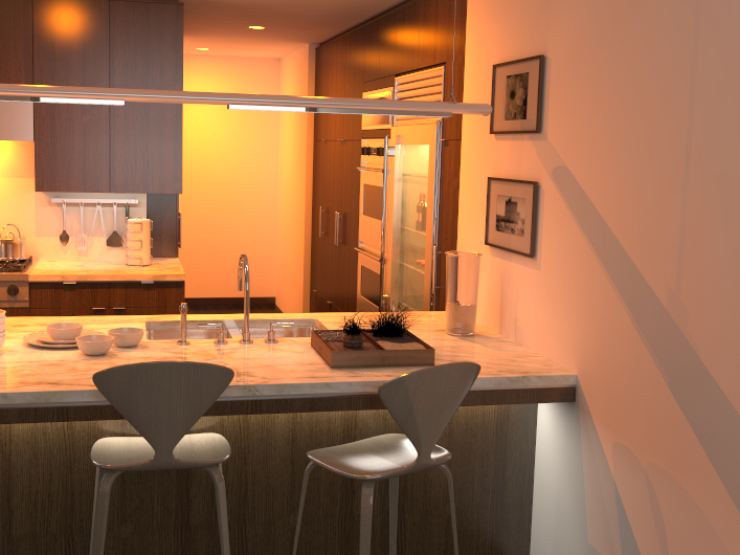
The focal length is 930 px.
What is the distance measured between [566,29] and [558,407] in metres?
1.39

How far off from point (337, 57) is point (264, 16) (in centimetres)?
94

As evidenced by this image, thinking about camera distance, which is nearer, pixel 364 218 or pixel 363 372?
pixel 363 372

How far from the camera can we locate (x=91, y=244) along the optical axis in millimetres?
6021

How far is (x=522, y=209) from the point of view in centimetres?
374

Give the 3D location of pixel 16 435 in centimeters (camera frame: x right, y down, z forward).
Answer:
(-121, 54, 317)

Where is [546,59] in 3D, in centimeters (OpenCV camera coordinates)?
(68, -84, 355)

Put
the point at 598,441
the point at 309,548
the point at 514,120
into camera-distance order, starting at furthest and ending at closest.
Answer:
the point at 514,120
the point at 309,548
the point at 598,441

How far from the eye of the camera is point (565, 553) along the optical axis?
344 centimetres

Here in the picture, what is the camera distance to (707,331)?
2594 mm

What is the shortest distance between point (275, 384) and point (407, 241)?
2525 millimetres

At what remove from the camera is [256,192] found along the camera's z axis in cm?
977

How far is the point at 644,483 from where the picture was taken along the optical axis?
9.57ft

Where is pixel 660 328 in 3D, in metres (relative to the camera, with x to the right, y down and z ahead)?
(0.87, 0.15, 2.81)

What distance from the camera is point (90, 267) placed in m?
5.69

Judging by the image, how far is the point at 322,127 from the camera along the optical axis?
781 cm

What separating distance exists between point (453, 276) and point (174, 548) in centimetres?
154

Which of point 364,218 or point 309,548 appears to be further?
point 364,218

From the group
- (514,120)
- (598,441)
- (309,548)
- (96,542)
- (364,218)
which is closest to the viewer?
(96,542)

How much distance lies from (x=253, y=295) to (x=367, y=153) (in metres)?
4.00

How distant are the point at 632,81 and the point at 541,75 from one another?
2.14 feet

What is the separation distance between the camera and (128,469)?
289cm
